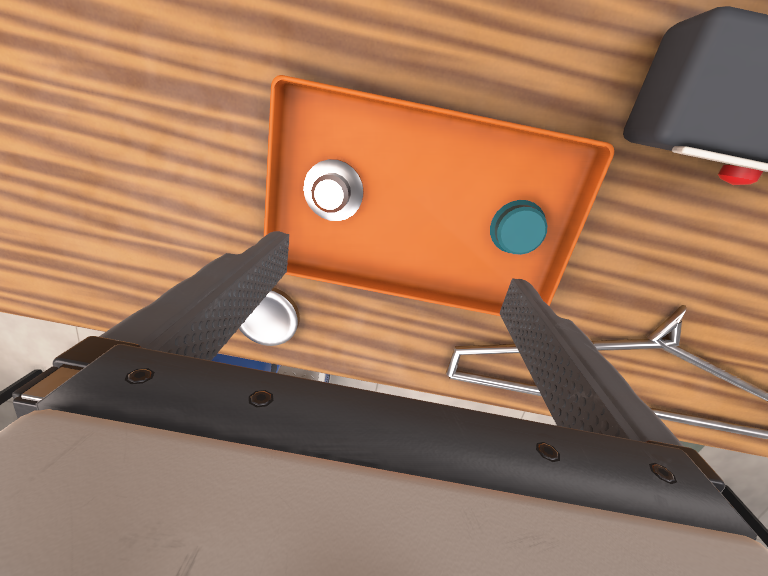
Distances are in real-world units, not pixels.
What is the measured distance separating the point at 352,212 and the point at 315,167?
0.182 feet

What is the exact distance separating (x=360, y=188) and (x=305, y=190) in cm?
5.5

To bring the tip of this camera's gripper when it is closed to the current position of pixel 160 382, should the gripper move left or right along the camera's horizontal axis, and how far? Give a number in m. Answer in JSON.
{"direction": "left", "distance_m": 0.052}

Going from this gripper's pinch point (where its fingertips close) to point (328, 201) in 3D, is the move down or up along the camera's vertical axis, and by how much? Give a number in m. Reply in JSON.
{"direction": "up", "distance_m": 0.074}

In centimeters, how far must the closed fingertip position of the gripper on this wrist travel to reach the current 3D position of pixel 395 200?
17.1

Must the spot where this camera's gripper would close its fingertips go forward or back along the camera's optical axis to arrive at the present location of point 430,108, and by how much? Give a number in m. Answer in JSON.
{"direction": "forward", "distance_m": 0.092}

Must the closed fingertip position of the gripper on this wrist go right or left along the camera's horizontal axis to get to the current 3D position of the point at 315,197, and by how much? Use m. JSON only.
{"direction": "left", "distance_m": 0.073}

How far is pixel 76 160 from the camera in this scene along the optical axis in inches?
14.37

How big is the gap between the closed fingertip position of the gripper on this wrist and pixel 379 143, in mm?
184

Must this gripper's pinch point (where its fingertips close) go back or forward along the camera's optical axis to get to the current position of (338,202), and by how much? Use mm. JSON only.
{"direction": "forward", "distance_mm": 129}

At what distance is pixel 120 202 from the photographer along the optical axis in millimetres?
380

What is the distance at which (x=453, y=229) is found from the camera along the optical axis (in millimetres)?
367

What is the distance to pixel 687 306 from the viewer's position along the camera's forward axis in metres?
0.39

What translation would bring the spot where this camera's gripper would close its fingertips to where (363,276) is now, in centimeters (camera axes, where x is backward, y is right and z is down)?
(-18.3, -3.1, -0.5)

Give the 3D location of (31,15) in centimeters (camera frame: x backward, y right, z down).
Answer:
(-31.6, -31.3, -24.2)

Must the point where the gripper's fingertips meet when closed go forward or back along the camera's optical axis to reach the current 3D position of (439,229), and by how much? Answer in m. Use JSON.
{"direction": "forward", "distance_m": 0.160}

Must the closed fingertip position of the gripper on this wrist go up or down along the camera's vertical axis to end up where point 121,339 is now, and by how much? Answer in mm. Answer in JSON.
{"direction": "down", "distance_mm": 21}

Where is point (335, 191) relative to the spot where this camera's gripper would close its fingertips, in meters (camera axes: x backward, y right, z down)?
(-0.125, -0.053, -0.083)

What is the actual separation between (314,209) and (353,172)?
0.06 m

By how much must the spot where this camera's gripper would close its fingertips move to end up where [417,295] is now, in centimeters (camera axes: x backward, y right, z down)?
(-16.7, 2.7, 1.6)
